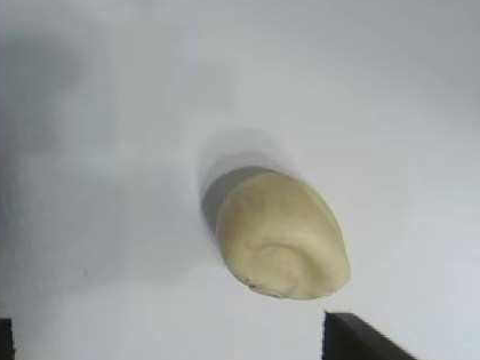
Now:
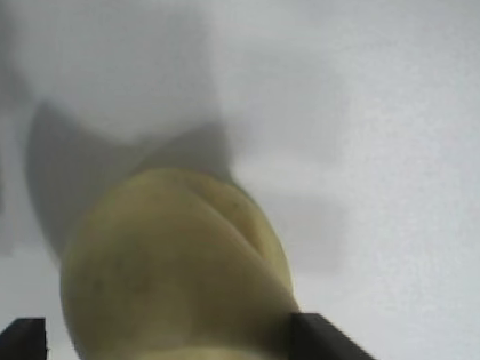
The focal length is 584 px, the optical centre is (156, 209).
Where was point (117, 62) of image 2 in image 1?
[255, 121]
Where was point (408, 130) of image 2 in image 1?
[418, 164]
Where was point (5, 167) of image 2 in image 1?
[188, 174]
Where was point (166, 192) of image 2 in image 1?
[281, 177]
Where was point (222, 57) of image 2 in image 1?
[312, 121]
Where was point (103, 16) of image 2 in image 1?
[250, 98]
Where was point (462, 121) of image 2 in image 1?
[449, 161]
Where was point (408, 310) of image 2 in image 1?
[423, 274]
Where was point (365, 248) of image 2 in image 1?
[394, 233]
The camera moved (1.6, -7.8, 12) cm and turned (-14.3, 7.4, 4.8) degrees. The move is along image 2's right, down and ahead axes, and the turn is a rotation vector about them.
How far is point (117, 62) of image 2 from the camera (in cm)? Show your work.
Same point in image 1: (255, 121)
Lens distortion: small
With the camera's turn undone = (255, 121) rotated by (14.3, -7.4, -4.8) degrees = (168, -41)
Shift in y = -41 - 62 = -103 px
Pixels from centre = -41 - 209 = -250 px
Depth = (focal length * move down - pixels from centre * move ahead) / shift = (584 * (-7.8) - (-250) * 12) / (-103) = (-4555.2 - (-3000)) / (-103) = -1555.2 / (-103) = 15.1 cm
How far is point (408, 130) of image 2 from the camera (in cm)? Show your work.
Same point in image 1: (418, 164)
Lens distortion: small
With the camera's turn undone = (418, 164) rotated by (14.3, -7.4, -4.8) degrees = (333, -2)
Shift in y = -2 - 130 = -132 px
Pixels from centre = -2 - 209 = -211 px
Depth = (focal length * move down - pixels from centre * move ahead) / shift = (584 * (-7.8) - (-211) * 12) / (-132) = (-4555.2 - (-2532)) / (-132) = -2023.2 / (-132) = 15.3 cm
